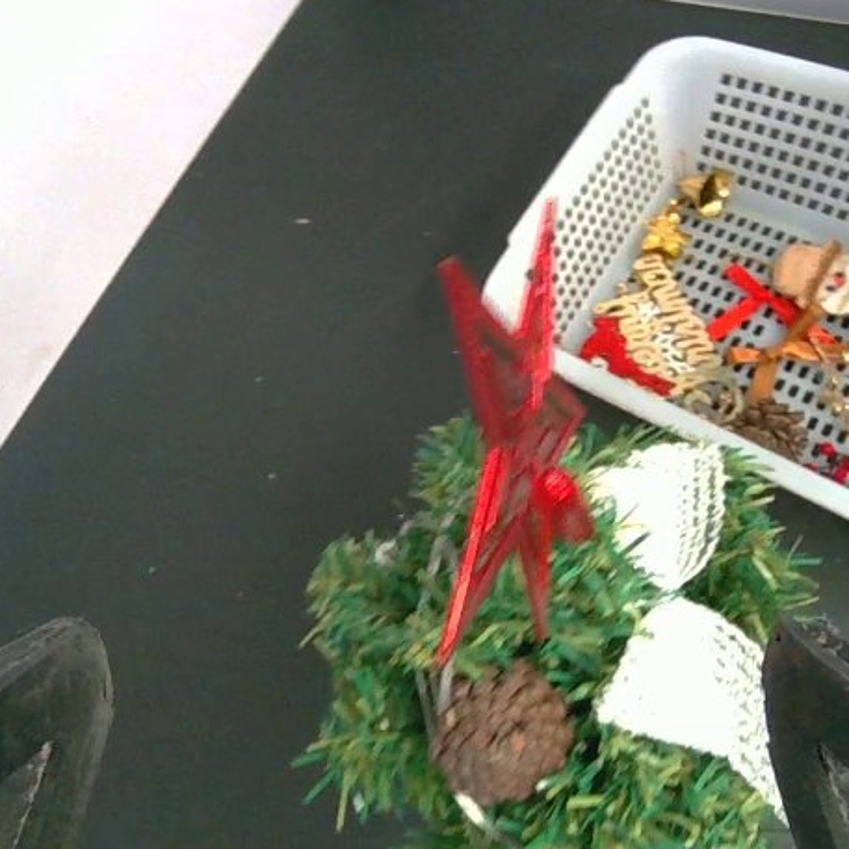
Prompt: The pine cone at (504, 732) width? [cm]
Response: 3.9 cm

Prompt: Could you estimate how far the pine cone at (504, 732) is from the camera? [cm]
Response: 19.8 cm

